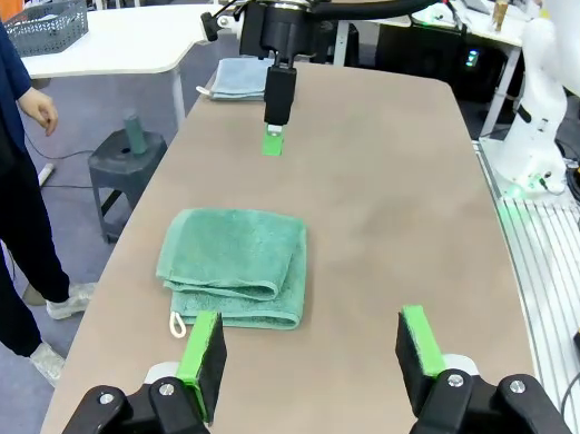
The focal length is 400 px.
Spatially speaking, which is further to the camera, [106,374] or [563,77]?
[563,77]

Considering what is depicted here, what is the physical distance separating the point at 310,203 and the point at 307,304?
18.4 centimetres

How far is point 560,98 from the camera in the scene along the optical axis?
29.30 inches

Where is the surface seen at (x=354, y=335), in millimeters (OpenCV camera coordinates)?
(79, 146, 480)

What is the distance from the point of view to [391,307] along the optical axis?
507 mm

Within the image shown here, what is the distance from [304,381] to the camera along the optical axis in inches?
17.22

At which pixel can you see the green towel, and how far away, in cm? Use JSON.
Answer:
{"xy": [236, 282], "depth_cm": 50.5}

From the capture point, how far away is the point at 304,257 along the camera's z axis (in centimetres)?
55.2

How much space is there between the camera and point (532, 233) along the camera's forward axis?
80.0cm

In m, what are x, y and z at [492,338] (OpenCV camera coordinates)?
(0.266, 0.162, 0.472)

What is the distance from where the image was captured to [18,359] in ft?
4.164

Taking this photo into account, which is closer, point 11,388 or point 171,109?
point 11,388

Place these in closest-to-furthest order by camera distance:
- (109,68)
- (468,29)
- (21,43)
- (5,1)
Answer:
(109,68), (21,43), (468,29), (5,1)

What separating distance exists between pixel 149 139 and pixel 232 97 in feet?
2.684

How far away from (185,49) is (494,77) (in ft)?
7.538

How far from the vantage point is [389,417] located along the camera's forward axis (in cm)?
40.6

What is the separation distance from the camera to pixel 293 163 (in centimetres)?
70.6

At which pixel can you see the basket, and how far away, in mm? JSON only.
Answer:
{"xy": [48, 26], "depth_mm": 1048}

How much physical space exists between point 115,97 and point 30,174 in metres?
1.882
